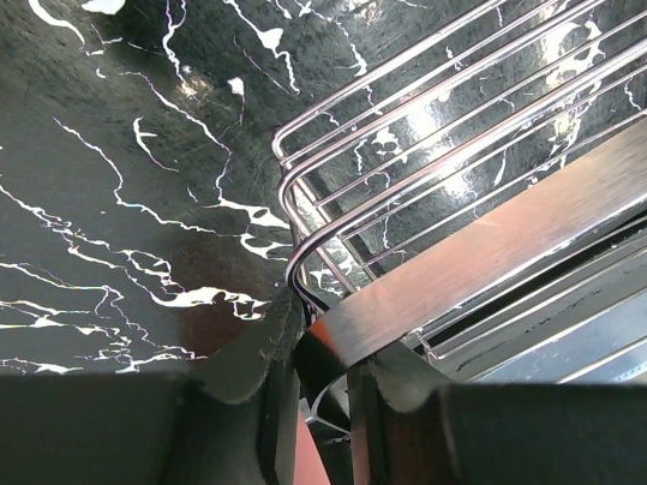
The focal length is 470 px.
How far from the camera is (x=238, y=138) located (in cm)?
18.3

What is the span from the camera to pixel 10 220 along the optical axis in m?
0.178

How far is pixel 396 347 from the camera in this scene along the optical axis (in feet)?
0.309

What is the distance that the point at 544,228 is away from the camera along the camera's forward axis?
0.094 metres

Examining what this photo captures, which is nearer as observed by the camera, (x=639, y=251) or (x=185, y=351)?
(x=185, y=351)

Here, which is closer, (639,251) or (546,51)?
(546,51)

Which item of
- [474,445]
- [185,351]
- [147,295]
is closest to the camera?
[474,445]

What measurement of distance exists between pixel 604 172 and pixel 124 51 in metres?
0.139

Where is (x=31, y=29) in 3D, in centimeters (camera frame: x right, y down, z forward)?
(-8.4, -6.2, 13.4)

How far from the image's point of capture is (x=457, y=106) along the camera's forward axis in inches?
8.16

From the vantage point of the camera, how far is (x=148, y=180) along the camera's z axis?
0.605 ft

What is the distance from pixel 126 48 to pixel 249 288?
0.464ft

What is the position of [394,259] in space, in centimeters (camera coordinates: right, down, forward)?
(4.2, 1.0, 28.0)

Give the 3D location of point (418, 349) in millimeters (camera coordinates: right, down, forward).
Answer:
(78, 88, 386)

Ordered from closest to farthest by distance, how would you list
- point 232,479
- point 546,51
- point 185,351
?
point 232,479, point 546,51, point 185,351

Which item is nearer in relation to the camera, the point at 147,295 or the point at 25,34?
the point at 25,34

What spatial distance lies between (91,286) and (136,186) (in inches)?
2.44

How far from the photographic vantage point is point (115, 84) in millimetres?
153

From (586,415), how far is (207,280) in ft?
0.728

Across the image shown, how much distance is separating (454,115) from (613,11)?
79 mm

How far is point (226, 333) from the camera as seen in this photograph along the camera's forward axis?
0.921ft

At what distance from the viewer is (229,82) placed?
0.541ft

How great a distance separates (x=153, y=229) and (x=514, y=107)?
6.91 inches
